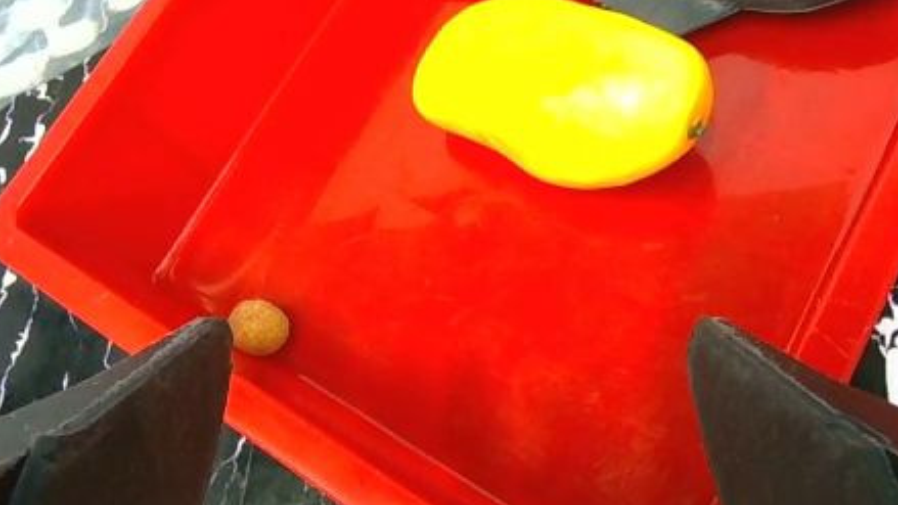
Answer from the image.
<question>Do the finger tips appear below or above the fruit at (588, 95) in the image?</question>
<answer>The finger tips appear below the fruit at (588, 95) in the image.</answer>
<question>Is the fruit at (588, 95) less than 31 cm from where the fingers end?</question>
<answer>Yes</answer>
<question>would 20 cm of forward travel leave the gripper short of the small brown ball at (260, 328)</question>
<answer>No</answer>
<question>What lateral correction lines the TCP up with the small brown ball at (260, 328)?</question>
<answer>To line the gripper up with the small brown ball at (260, 328), it needs to move 7.8 cm to the left.</answer>
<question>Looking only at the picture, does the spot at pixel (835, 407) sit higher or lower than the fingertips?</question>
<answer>In the picture, the spot at pixel (835, 407) appears lower than the fingertips.</answer>
